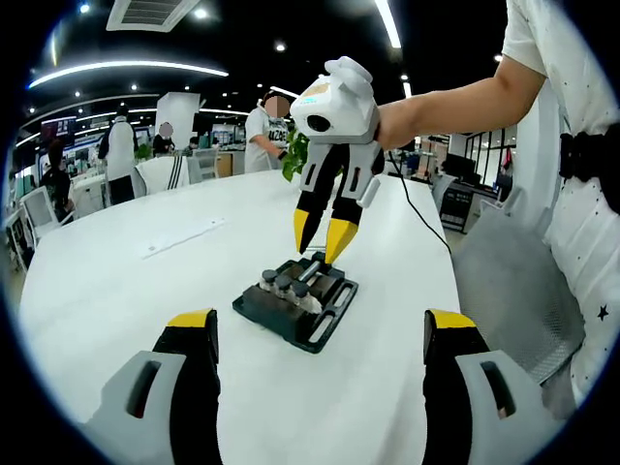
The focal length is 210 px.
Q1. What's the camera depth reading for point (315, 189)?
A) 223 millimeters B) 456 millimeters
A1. A) 223 millimeters

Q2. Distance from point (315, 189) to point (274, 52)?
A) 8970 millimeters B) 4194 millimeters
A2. B) 4194 millimeters

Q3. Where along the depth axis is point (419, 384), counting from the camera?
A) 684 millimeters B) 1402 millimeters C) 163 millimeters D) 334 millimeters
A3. C) 163 millimeters

